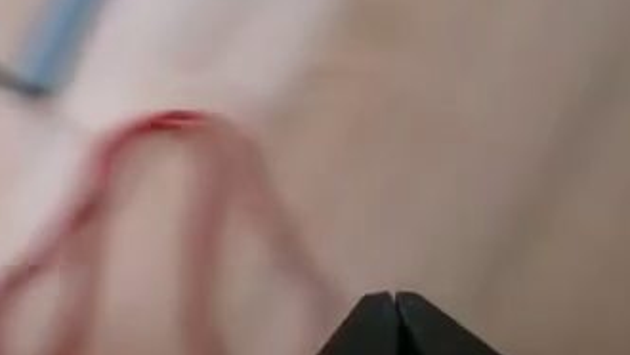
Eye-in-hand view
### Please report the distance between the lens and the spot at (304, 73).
16.0 cm.

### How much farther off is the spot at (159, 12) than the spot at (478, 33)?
3.8 cm.

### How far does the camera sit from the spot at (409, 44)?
15.3 cm.

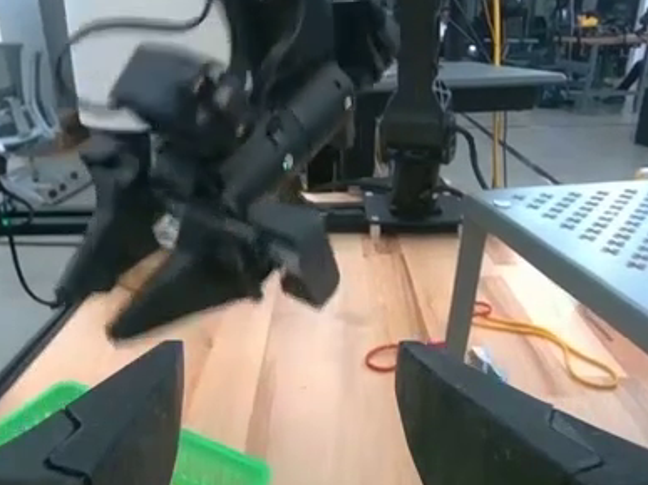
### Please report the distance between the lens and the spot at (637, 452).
7.0 cm.

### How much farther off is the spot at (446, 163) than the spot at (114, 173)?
38.2 cm.

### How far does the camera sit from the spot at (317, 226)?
24.2 cm.

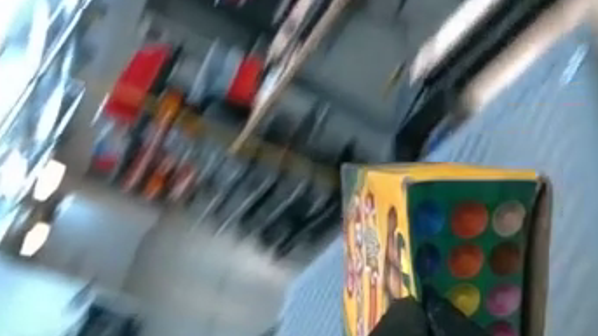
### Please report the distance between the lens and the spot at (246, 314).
405.7 cm.

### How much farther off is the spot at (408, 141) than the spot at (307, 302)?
32.5 cm.

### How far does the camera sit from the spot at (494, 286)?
10.9 cm.

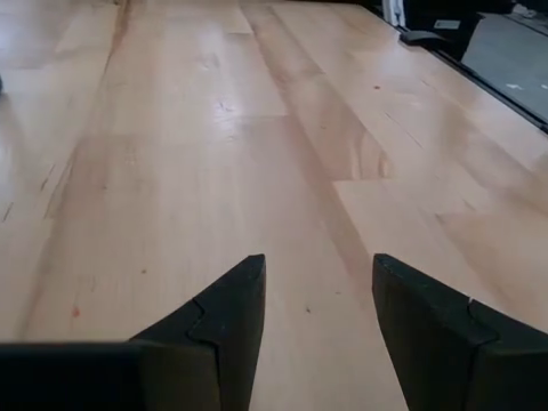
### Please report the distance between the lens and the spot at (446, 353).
6.4 cm.

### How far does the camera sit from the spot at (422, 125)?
27.4 cm.

